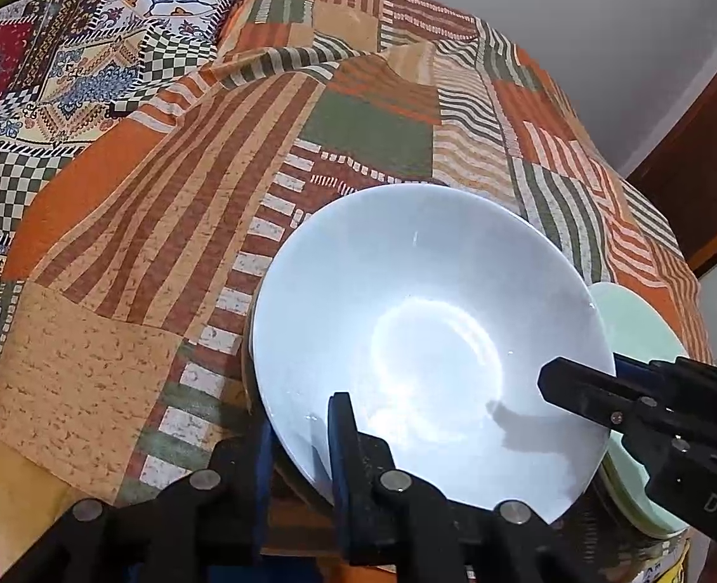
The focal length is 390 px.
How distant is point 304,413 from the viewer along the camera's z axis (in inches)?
4.73

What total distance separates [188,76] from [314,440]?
35.8 cm

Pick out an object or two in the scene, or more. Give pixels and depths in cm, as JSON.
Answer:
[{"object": "patchwork bedspread", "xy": [179, 214], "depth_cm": 21.2}, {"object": "white bowl", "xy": [433, 341], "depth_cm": 17.6}]

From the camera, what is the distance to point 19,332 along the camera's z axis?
149 millimetres

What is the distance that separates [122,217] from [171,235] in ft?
0.17

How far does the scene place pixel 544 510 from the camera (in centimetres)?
11.9

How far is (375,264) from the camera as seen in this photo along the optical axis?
0.17m

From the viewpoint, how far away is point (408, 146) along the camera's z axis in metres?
0.31

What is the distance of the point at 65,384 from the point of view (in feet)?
0.46

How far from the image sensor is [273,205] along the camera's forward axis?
0.762 feet

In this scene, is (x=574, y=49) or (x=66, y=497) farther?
(x=574, y=49)

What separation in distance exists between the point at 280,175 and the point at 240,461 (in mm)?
207

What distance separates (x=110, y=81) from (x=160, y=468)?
0.48 metres

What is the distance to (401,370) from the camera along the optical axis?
166 millimetres

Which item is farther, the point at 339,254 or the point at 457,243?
the point at 457,243

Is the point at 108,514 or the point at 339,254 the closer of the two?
the point at 108,514

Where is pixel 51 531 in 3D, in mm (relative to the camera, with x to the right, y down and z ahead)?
(-57, 46, 46)

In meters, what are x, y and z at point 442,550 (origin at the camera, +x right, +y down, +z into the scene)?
(0.016, 0.045, 0.057)
